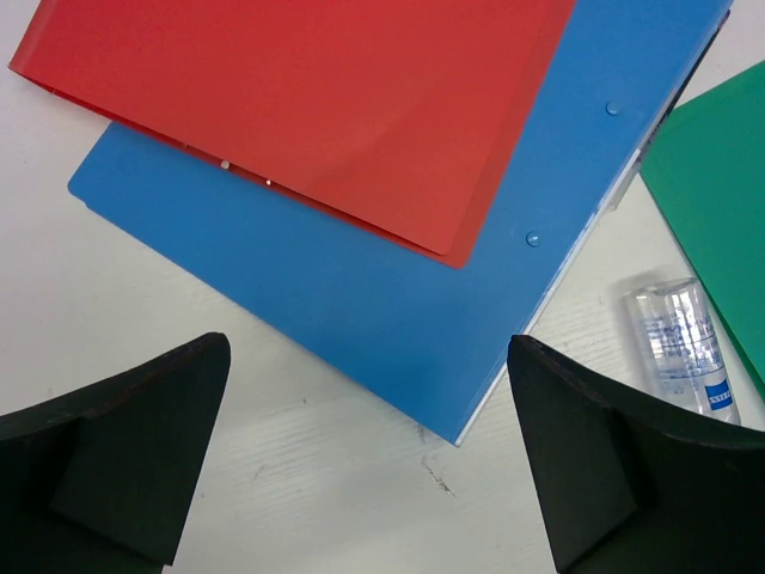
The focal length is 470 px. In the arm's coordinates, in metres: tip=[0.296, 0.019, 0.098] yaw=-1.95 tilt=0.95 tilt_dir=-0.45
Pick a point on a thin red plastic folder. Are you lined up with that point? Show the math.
Thin red plastic folder: pixel (380, 113)
Where the gripper would land if it went straight down: (358, 335)
Gap right in the image ~ 0.011 m
Gap up in the image ~ 0.114 m
Image right, in the arm's axes = (cos(yaw), sin(yaw)) = (cos(-1.95), sin(-1.95)) = (-0.370, -0.929)
Image up, in the arm's axes = (-sin(yaw), cos(yaw)) = (0.929, -0.370)
Move = gap right * image right + gap up * image up = 0.011 * (-0.370, -0.929) + 0.114 * (0.929, -0.370) = (0.102, -0.052) m
Target = tip + move = (0.296, 0.019) + (0.102, -0.052) = (0.398, -0.033) m
Length of the move = sqrt(0.102**2 + (-0.052)**2) = 0.114 m
Lined up (within 0.02 m)? 0.114 >= 0.02, so no
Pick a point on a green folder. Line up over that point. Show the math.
Green folder: pixel (705, 162)
Where the gripper would land if it went straight down: (358, 335)
Gap right in the image ~ 0.205 m
Gap up in the image ~ 0.100 m
Image right, in the arm's axes = (cos(yaw), sin(yaw)) = (cos(-1.95), sin(-1.95)) = (-0.370, -0.929)
Image up, in the arm's axes = (-sin(yaw), cos(yaw)) = (0.929, -0.370)
Move = gap right * image right + gap up * image up = 0.205 * (-0.370, -0.929) + 0.100 * (0.929, -0.370) = (0.017, -0.227) m
Target = tip + move = (0.296, 0.019) + (0.017, -0.227) = (0.313, -0.208) m
Length of the move = sqrt(0.017**2 + (-0.227)**2) = 0.228 m
Lined up already (within 0.02 m)? 0.228 >= 0.02, so no
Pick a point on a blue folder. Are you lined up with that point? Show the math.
Blue folder: pixel (418, 329)
Where the gripper would land if it went straight down: (358, 335)
Gap right in the image ~ 0.032 m
Gap up in the image ~ 0.003 m
Image right, in the arm's axes = (cos(yaw), sin(yaw)) = (cos(-1.95), sin(-1.95)) = (-0.370, -0.929)
Image up, in the arm's axes = (-sin(yaw), cos(yaw)) = (0.929, -0.370)
Move = gap right * image right + gap up * image up = 0.032 * (-0.370, -0.929) + 0.003 * (0.929, -0.370) = (-0.009, -0.031) m
Target = tip + move = (0.296, 0.019) + (-0.009, -0.031) = (0.287, -0.012) m
Length of the move = sqrt((-0.009)**2 + (-0.031)**2) = 0.032 m
Lined up (within 0.02 m)? 0.032 >= 0.02, so no
